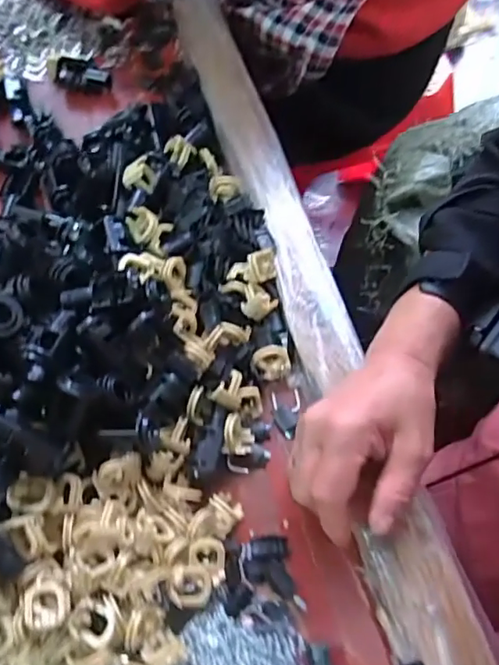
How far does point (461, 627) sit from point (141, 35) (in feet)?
1.931

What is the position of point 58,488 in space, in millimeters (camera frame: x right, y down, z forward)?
(-115, 95, 298)

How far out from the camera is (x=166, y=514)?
1.019 ft

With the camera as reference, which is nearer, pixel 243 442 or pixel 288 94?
pixel 243 442

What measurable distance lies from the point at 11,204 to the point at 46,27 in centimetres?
23.4

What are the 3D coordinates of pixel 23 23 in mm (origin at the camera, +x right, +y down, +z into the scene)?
(-233, -308, 588)

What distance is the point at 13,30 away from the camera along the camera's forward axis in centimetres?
58.6

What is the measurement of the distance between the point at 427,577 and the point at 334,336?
0.549 ft

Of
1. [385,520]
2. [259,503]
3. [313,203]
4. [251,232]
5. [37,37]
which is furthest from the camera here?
[313,203]

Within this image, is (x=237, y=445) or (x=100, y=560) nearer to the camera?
(x=100, y=560)

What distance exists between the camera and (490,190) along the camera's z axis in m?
0.361

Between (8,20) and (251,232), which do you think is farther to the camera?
(8,20)

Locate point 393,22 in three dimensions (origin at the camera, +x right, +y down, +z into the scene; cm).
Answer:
(13.5, -28.9, 58.6)

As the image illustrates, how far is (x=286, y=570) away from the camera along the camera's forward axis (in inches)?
12.24

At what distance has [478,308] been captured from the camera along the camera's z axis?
352mm

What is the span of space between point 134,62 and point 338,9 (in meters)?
0.198

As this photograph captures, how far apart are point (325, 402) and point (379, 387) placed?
30mm

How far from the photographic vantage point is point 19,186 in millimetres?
482

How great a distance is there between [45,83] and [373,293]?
0.383m

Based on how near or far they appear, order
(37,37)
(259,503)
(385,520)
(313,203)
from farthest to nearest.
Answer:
(313,203), (37,37), (259,503), (385,520)

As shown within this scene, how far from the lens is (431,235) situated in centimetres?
37.5

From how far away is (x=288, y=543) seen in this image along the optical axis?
1.047 feet

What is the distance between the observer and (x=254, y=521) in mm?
328
